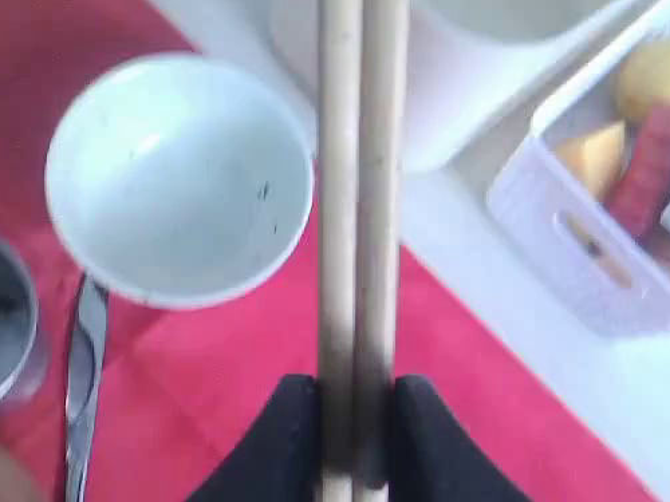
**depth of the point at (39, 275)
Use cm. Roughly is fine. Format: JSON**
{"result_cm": 35}

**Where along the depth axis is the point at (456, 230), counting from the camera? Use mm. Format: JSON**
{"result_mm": 411}

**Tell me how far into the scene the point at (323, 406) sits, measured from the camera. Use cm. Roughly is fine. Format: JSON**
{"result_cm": 11}

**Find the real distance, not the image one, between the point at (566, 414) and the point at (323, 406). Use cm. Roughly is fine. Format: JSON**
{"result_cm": 29}

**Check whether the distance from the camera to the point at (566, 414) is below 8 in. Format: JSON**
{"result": false}

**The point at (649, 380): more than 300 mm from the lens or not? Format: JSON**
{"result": true}

